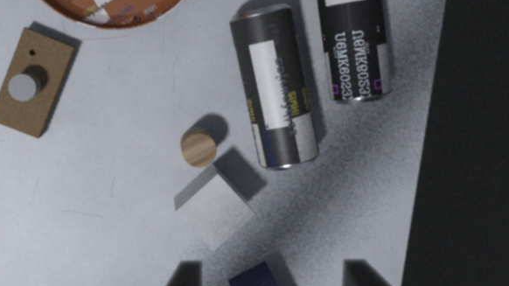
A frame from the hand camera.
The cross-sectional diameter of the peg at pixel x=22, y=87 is 2 cm.
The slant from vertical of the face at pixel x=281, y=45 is 74°.
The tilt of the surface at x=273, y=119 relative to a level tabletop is 25°.
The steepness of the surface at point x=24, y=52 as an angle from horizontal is 0°.
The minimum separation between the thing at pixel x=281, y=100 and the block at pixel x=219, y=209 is 3 cm.
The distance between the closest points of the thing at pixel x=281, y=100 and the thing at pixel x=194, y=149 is 3 cm.
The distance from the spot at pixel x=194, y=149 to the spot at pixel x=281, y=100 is 8 cm.
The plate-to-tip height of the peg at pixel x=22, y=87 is 2 cm.
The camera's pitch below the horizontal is 77°.
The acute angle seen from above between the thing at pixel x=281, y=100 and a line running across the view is 78°.
